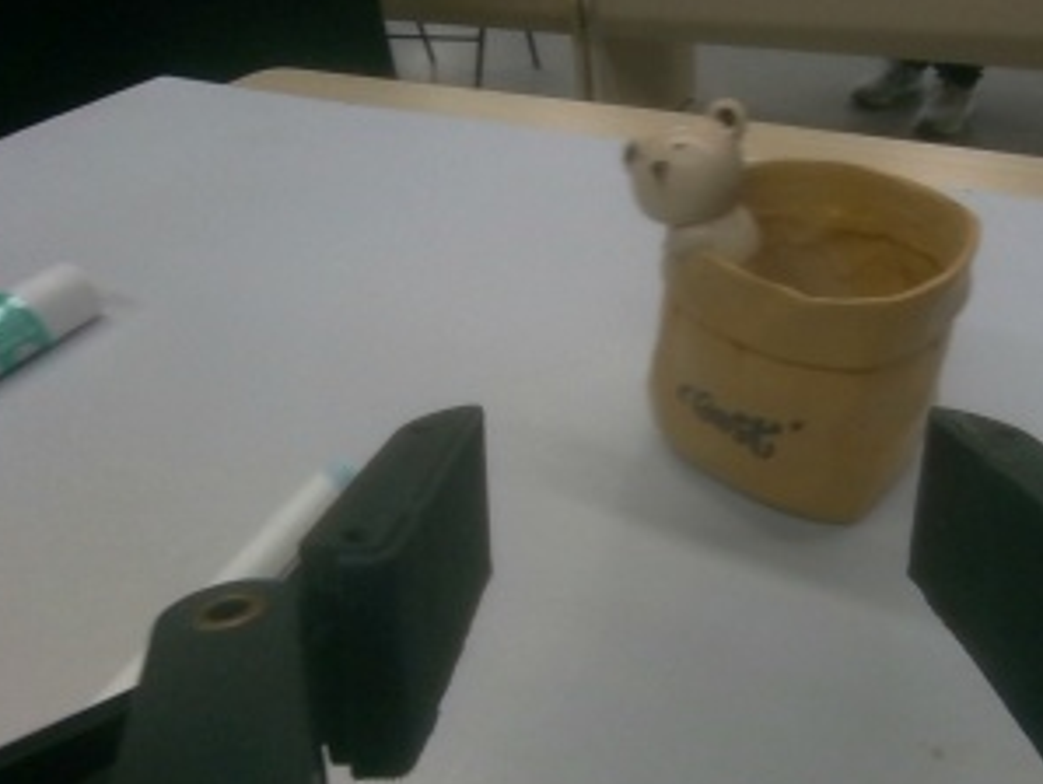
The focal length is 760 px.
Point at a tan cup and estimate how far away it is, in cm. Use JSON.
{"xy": [799, 348], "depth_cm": 17.9}
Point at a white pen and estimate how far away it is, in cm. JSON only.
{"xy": [264, 558], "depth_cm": 21.4}
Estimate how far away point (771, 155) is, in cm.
45.4
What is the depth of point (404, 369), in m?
0.288
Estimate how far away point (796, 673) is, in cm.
18.5
